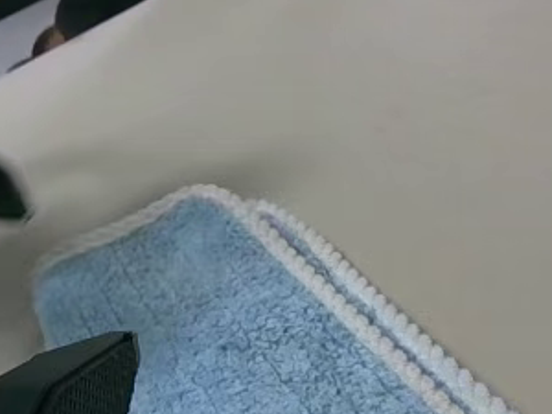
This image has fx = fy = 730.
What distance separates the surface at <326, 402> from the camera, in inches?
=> 8.4 in
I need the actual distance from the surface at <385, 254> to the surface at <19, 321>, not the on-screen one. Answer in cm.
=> 16.3 cm
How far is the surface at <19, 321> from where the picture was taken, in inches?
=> 12.5 in
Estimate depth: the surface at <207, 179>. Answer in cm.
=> 35.8 cm
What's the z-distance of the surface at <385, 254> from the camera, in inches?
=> 10.5 in
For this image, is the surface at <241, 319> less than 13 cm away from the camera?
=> no
